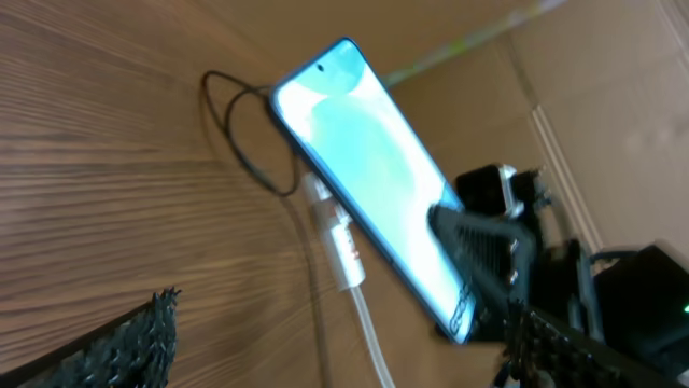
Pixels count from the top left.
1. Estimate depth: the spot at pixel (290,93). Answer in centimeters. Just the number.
14.5
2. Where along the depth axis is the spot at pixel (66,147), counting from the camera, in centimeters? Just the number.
26.4
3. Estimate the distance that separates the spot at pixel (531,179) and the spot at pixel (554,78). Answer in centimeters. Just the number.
74.2
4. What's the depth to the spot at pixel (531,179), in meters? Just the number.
0.260
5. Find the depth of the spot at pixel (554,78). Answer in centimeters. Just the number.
84.3
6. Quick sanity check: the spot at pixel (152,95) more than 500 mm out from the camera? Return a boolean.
false
